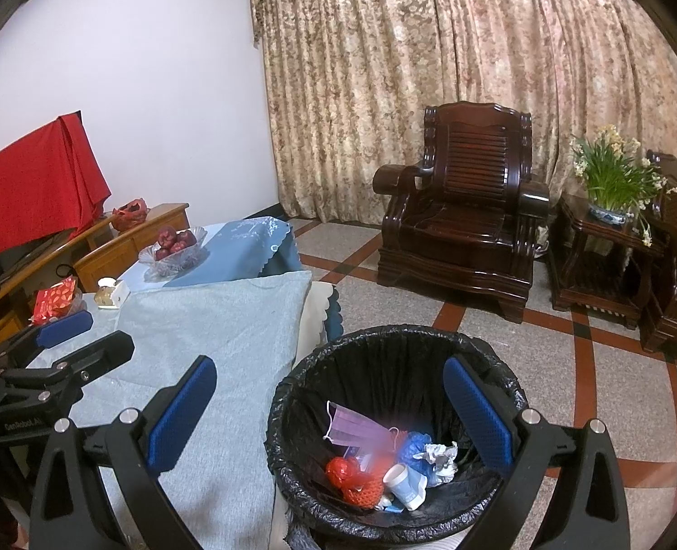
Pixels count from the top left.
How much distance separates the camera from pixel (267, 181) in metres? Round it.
Approximately 2.5 meters.
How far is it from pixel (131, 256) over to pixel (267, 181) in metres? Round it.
Best guess: 1.6 meters.
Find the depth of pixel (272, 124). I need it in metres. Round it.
2.4 meters or so.
